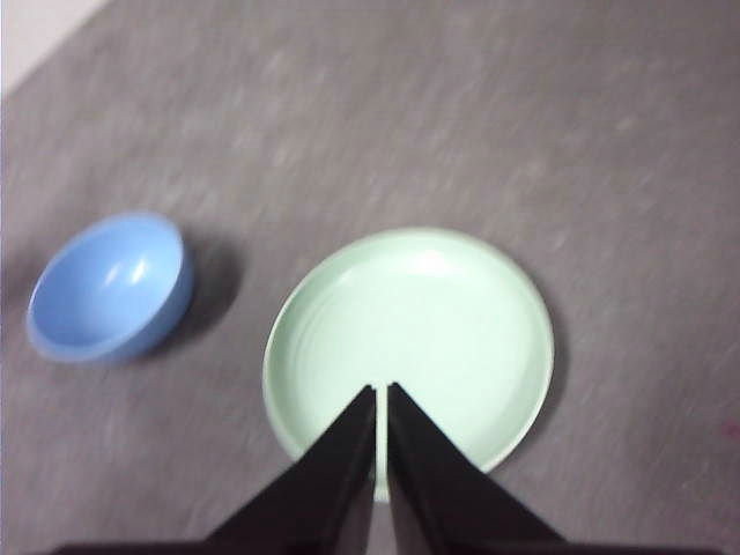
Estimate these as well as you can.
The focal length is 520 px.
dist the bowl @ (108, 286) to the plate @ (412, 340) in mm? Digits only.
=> 292
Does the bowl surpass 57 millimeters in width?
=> yes
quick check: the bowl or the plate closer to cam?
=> plate
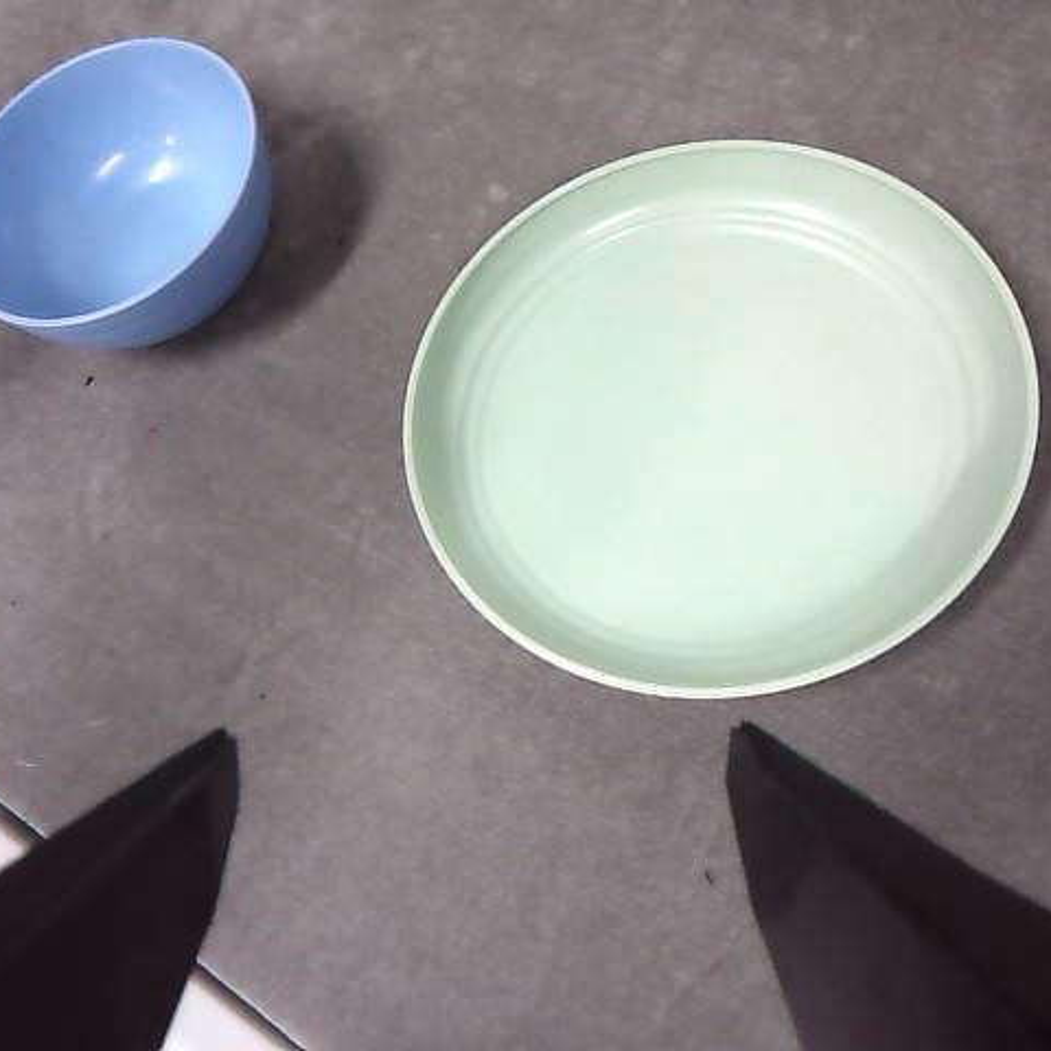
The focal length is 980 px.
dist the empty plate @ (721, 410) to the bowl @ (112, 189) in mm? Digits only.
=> 295
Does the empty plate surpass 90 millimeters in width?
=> yes
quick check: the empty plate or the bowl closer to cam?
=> empty plate
